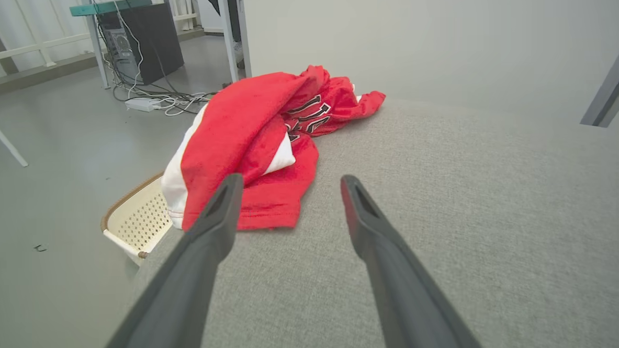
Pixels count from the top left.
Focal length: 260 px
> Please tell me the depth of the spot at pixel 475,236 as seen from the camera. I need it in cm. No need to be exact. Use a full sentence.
In this image, the depth of the spot at pixel 475,236 is roughly 22 centimeters.
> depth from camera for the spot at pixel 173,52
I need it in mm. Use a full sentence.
The spot at pixel 173,52 has a depth from the camera of 1661 millimeters.
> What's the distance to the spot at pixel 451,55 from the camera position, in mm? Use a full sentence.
The estimated depth of the spot at pixel 451,55 from the camera is 650 millimeters.
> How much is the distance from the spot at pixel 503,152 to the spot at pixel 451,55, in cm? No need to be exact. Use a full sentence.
The spot at pixel 503,152 and the spot at pixel 451,55 sit about 46 centimeters from each other.
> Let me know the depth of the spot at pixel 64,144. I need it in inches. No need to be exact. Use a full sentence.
The depth of the spot at pixel 64,144 is 41 inches.
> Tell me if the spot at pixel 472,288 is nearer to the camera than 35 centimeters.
Yep
